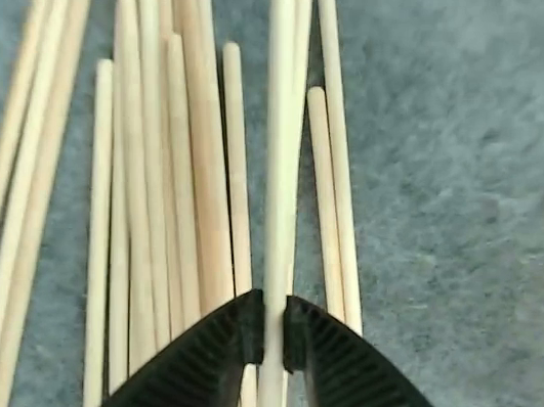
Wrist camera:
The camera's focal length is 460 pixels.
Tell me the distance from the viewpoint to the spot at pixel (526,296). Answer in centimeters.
15.9 cm
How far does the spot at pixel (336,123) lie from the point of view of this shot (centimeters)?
15.2 cm
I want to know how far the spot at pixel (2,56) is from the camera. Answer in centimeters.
15.2 cm
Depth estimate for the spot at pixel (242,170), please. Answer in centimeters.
15.1 cm
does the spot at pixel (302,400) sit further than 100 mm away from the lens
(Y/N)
Y
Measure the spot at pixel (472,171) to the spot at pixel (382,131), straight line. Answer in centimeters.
3.5 cm
